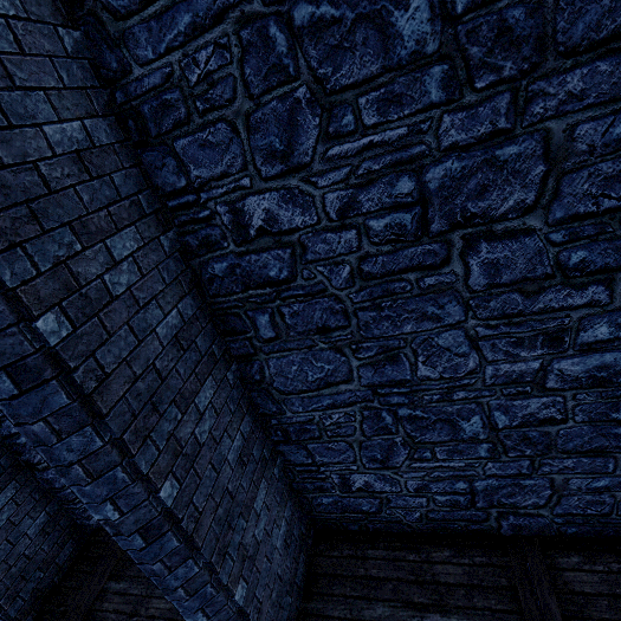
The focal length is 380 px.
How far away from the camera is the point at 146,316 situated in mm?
2879

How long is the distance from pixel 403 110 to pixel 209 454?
3.17 metres

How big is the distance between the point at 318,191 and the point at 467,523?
440 cm

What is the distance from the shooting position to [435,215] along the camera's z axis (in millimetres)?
2916

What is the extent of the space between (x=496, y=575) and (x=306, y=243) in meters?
4.39

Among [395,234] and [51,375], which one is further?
[395,234]

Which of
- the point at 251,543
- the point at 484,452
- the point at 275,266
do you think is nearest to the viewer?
the point at 275,266

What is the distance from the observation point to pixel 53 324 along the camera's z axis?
2.16 metres

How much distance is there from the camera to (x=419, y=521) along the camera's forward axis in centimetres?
487

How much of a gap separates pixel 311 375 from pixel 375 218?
5.82 feet

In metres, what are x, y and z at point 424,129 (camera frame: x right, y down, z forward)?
(0.78, -1.24, 2.64)

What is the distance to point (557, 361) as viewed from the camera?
3.35m

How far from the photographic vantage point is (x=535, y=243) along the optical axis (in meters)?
2.88

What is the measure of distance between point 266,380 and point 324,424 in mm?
848

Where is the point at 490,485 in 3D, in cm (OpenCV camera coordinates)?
(202, 198, 429)

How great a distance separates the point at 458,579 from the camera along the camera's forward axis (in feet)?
14.6

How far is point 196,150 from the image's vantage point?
9.83 ft

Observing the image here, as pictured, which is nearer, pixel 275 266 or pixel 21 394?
pixel 21 394

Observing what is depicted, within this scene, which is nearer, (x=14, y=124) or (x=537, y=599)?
(x=14, y=124)

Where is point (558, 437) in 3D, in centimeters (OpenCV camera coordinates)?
(244, 125, 377)

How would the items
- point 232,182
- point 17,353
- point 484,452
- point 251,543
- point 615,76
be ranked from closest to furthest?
point 17,353
point 615,76
point 232,182
point 251,543
point 484,452

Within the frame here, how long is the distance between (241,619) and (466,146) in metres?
4.47

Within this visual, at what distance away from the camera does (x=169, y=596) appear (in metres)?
3.08
